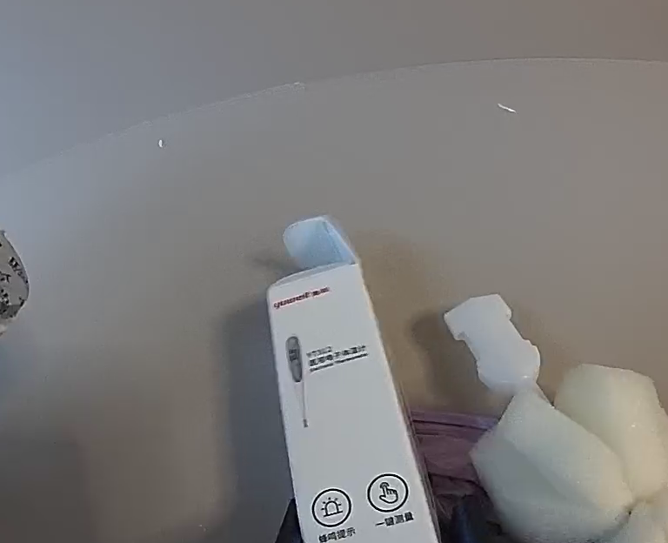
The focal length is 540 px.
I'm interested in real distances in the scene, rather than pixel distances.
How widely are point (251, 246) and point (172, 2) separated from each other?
0.157 meters

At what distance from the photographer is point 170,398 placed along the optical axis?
0.161 metres

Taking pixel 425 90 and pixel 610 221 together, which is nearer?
pixel 610 221

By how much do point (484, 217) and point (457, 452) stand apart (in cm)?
10.3

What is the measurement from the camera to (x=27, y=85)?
265 millimetres

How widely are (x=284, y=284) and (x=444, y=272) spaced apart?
0.203 feet

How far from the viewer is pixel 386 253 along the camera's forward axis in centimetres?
19.1

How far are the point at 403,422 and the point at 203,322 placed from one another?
95mm

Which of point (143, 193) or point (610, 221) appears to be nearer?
point (610, 221)

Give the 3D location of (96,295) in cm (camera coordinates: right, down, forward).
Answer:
(-9.6, 0.6, 20.2)

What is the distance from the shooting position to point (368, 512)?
0.096 metres

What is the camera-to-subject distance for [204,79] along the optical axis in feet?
0.950

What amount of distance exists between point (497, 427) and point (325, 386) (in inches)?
1.57

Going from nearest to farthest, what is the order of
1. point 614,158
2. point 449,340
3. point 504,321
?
point 504,321 → point 449,340 → point 614,158

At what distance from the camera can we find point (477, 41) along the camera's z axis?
292mm

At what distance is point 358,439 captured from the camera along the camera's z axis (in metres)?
0.108

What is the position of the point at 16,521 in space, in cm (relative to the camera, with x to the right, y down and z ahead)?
(-10.6, 7.4, 13.7)

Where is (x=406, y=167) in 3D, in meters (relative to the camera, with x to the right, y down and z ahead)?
(0.030, -0.045, 0.227)

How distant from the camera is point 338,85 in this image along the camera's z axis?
0.291 m

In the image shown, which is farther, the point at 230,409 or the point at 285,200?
the point at 285,200

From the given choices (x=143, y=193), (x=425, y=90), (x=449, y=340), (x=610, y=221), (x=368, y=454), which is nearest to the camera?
(x=368, y=454)

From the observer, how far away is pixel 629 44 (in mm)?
293

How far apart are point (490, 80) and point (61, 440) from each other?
0.271m
